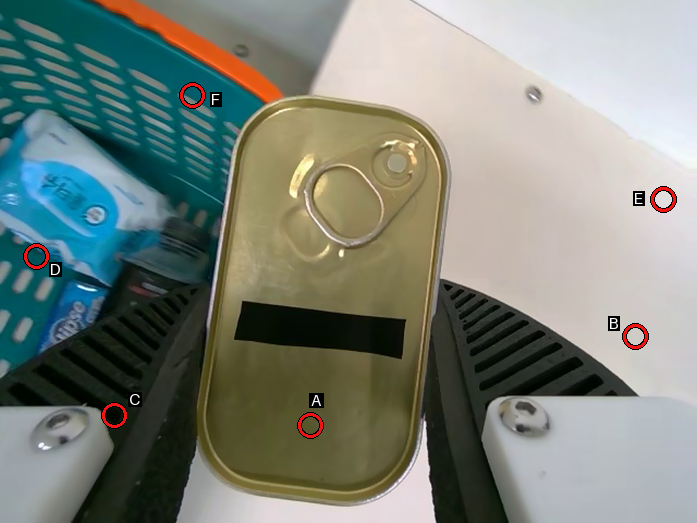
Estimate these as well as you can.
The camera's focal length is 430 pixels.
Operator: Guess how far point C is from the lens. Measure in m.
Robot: 0.078
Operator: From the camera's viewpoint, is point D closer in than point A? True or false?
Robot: False
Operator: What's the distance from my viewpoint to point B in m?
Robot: 0.358
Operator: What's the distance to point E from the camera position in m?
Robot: 0.387
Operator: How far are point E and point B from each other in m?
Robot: 0.132
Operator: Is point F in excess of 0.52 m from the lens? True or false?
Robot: False
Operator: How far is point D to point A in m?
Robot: 0.365
